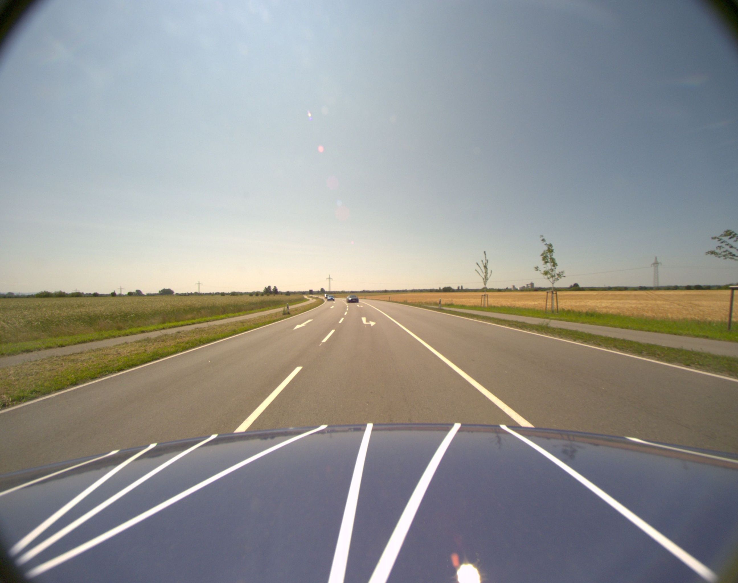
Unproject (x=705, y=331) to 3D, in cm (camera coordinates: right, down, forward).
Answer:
(1326, 146, 1026)

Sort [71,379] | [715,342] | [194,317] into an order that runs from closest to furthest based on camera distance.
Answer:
[71,379] < [715,342] < [194,317]

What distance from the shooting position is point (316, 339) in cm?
1004

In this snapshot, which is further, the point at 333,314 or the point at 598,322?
the point at 333,314

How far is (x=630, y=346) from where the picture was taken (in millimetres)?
7537

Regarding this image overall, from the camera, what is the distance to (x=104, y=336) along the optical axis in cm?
1267

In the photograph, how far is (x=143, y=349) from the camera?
30.1ft

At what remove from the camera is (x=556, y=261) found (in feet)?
63.7

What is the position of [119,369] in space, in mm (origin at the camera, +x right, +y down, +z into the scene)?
(-6244, 1866, 6455)

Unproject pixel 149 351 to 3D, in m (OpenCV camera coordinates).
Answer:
(-7.46, 1.94, 8.76)

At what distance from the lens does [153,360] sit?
7.19 metres

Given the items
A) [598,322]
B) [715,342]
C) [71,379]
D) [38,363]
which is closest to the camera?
[71,379]

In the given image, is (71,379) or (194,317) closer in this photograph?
(71,379)

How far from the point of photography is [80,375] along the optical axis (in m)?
6.18

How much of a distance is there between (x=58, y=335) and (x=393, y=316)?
17.4m

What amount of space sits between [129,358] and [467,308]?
92.5 ft

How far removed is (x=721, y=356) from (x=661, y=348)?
1.10 metres

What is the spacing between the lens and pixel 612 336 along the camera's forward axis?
1016 centimetres

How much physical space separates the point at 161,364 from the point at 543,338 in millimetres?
11739

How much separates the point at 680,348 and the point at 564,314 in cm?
1141

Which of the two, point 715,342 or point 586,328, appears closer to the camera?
point 715,342

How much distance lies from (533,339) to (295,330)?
1003 centimetres

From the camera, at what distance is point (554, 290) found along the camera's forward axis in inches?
771
